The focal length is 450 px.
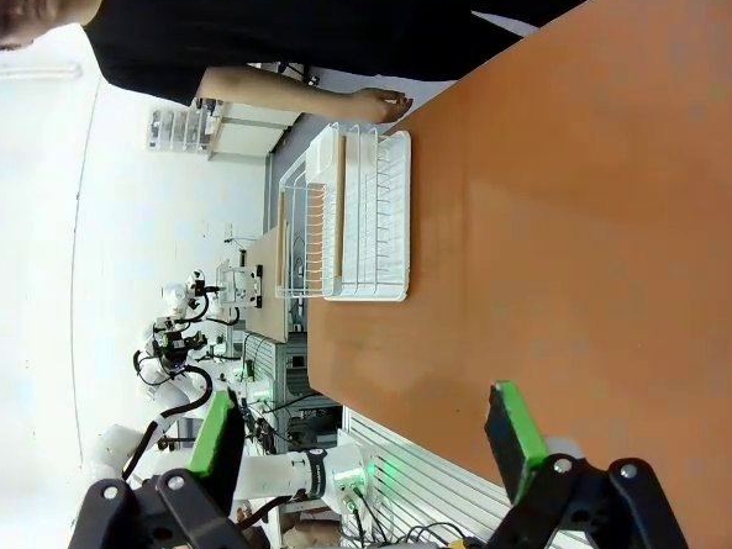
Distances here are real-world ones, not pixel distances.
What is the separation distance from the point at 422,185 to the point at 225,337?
374.3 cm

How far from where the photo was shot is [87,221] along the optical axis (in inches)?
196.07

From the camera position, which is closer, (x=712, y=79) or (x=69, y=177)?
(x=712, y=79)

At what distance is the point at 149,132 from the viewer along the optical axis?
514.1 cm

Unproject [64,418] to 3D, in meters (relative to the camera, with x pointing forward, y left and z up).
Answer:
(4.815, 4.040, -1.893)

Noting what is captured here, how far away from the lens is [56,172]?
4.736 meters

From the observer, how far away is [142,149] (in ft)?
17.278

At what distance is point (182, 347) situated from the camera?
3.905ft

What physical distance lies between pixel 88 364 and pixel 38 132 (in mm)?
3153

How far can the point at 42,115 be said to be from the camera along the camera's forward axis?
15.009 ft

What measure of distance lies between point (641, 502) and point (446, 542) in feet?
2.801

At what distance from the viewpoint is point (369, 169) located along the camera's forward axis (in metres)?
0.806

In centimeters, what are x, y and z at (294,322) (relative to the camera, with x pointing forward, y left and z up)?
(218.5, 35.4, -23.7)

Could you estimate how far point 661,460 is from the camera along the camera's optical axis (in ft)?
1.085

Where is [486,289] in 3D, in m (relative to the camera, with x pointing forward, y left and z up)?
(0.591, -0.164, -0.020)

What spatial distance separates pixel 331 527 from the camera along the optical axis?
2.419 meters

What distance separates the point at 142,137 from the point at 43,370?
11.008 feet

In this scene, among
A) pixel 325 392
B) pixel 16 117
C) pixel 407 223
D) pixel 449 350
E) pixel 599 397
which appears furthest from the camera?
pixel 16 117

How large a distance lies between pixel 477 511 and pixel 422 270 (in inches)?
17.42

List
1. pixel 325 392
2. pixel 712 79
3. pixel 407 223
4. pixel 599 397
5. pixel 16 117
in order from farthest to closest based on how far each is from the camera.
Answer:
pixel 16 117 → pixel 325 392 → pixel 407 223 → pixel 599 397 → pixel 712 79

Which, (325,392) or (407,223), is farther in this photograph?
(325,392)

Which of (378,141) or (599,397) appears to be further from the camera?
(378,141)

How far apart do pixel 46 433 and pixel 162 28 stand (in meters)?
6.136
